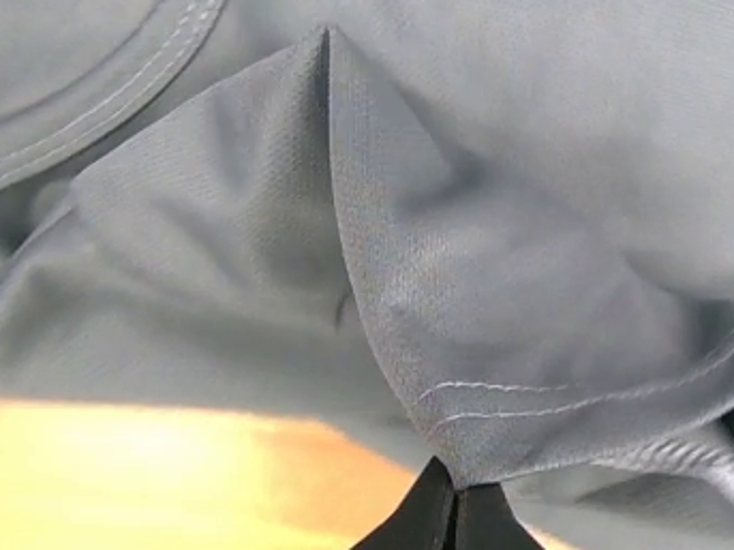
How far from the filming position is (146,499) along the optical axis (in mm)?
226

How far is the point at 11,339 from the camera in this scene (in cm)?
21.0

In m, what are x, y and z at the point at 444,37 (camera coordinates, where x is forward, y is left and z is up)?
(0.207, -0.019, 0.056)

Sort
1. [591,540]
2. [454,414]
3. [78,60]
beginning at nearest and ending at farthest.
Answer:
[454,414] < [78,60] < [591,540]

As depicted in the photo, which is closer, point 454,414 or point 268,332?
point 454,414

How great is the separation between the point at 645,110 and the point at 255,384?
0.394 feet

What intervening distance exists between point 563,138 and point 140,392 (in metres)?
0.123

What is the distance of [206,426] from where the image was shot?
0.223m

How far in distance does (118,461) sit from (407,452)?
7.4 cm

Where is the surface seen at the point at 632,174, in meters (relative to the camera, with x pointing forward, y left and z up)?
(0.213, -0.068, 0.026)

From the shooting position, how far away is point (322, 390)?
8.45 inches

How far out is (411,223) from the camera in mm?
188

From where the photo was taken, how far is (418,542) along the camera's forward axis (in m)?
0.097

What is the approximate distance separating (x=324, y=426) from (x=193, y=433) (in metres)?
0.033

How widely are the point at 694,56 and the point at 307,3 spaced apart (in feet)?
0.314

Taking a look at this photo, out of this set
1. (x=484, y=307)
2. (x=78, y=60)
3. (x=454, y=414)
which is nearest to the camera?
(x=454, y=414)

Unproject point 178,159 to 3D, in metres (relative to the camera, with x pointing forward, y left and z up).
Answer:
(0.198, 0.041, 0.025)

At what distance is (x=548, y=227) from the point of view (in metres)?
0.207

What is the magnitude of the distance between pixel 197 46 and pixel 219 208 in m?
0.039

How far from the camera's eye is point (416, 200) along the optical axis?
19.4cm

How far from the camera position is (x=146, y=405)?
21.5cm

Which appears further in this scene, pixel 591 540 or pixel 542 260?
pixel 591 540

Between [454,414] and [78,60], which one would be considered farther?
[78,60]
